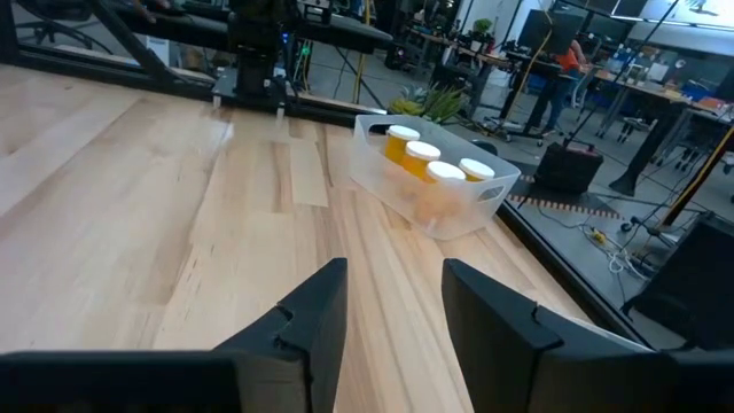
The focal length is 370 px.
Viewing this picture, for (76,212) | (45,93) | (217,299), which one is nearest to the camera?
(217,299)

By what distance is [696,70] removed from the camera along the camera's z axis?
364.3cm

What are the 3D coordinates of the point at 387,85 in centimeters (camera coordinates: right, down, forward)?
(22.0, -128.0, 389.9)

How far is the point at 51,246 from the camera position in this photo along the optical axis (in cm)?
27.7

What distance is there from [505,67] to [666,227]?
232.8 centimetres

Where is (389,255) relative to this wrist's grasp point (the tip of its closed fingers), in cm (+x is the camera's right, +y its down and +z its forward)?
(1.3, 3.0, 27.2)

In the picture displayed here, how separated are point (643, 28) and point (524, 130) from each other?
1.536 m

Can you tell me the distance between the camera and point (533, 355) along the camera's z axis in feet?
0.199

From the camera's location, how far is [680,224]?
307.5 centimetres

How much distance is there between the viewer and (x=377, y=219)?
438mm

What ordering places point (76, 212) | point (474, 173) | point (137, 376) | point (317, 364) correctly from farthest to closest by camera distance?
point (474, 173) → point (76, 212) → point (317, 364) → point (137, 376)

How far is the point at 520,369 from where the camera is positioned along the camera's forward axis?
65 mm

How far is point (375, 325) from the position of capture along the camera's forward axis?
0.963ft

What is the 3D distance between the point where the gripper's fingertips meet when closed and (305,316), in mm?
45

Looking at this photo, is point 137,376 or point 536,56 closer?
point 137,376

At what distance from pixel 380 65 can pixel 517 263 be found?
463.8cm

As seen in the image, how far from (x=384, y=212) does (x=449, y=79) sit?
4420 mm

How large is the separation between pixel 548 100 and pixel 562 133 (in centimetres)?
43.7

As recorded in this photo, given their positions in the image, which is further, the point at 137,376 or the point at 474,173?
the point at 474,173

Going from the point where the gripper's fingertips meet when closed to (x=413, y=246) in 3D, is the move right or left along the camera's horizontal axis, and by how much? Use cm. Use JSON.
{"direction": "right", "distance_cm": 4.1}

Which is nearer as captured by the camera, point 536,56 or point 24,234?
point 24,234

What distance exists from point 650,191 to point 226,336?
492.0 cm

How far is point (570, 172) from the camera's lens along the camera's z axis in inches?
135.88

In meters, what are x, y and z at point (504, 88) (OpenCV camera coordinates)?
(1.716, -1.479, 4.618)

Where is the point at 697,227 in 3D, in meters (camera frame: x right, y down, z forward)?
(1.454, 0.087, 1.617)

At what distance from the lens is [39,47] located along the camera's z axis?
1.916 ft

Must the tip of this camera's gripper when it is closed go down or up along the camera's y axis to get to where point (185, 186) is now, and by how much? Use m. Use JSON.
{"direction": "up", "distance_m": 0.041}
